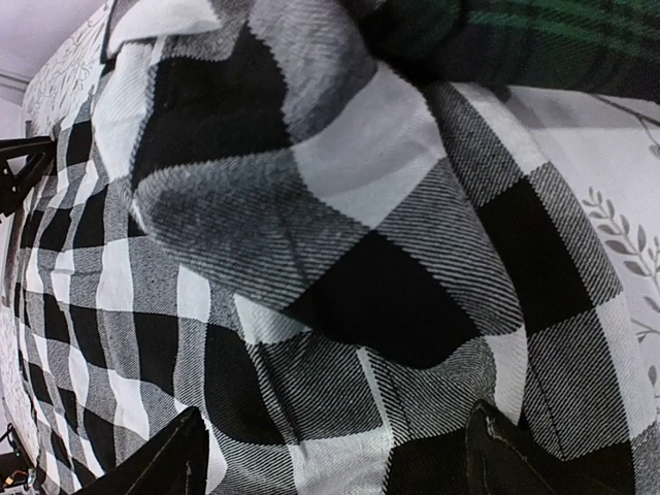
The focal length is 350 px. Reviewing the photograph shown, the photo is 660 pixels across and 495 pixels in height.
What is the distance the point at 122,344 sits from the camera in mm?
166

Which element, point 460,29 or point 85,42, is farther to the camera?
point 85,42

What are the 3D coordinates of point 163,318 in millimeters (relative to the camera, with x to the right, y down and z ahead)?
(-78, 33, 147)

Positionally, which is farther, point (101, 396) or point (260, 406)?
point (101, 396)

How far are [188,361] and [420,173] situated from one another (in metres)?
0.12

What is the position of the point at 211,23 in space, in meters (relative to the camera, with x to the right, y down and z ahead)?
(-0.030, -0.056, 0.072)

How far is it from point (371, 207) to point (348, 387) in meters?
0.05

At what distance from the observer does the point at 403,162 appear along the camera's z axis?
7.5 cm

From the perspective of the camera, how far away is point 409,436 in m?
0.09

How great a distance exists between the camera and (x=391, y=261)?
0.07 m

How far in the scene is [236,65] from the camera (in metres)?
0.07

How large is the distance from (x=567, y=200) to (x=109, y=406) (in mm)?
256

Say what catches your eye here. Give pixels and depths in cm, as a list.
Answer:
- dark green tartan garment (547, 41): 5.7 cm

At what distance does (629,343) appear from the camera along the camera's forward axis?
69 millimetres

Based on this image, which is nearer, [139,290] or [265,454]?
[265,454]

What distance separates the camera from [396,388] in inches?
3.67

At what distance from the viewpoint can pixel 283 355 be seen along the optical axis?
101mm

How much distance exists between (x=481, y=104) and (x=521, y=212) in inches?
1.32
